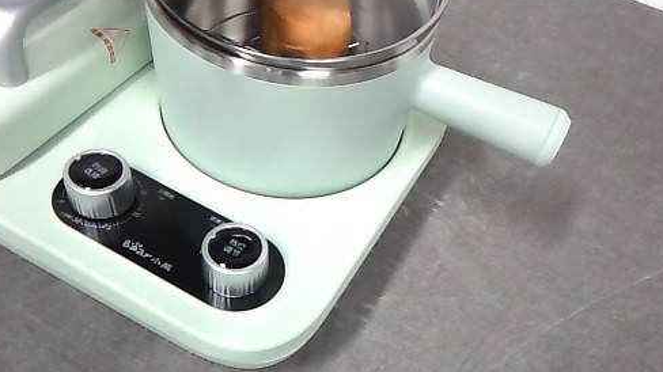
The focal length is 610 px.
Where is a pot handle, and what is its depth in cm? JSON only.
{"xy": [519, 124], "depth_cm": 31.4}
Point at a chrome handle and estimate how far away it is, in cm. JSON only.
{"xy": [12, 7], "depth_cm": 30.2}
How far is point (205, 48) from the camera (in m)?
0.281
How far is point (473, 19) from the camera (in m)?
0.569
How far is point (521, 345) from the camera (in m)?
0.373
